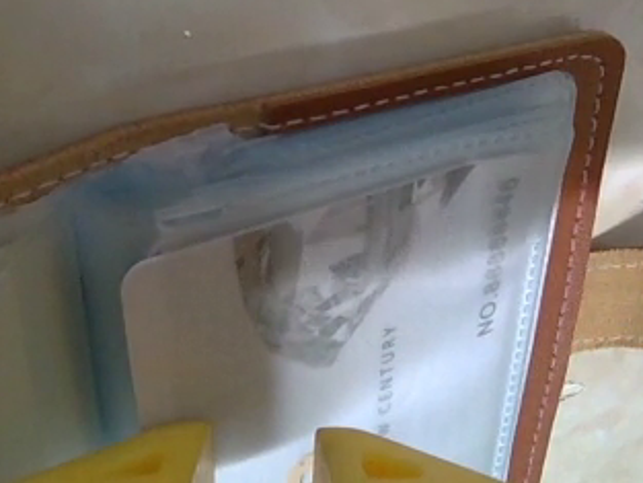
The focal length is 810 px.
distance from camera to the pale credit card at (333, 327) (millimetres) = 98
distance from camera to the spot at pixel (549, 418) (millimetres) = 152
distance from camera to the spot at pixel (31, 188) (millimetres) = 80
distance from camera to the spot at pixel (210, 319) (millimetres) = 86
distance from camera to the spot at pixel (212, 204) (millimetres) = 82
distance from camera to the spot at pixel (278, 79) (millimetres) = 94
